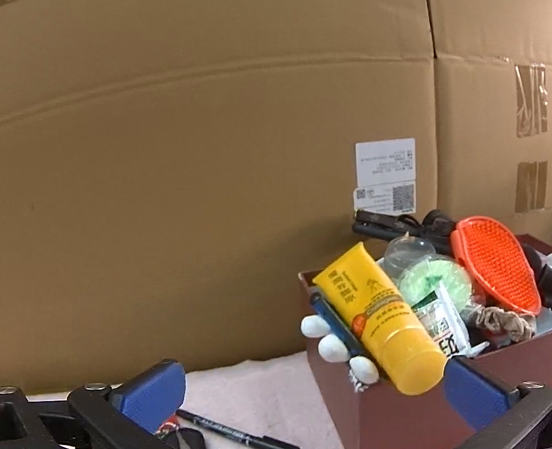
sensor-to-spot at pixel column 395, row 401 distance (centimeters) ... 24.1
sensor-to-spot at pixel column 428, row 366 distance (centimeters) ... 20.9
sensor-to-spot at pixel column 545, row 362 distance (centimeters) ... 25.6
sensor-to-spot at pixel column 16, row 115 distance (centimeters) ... 36.2
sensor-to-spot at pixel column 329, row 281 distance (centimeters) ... 33.1
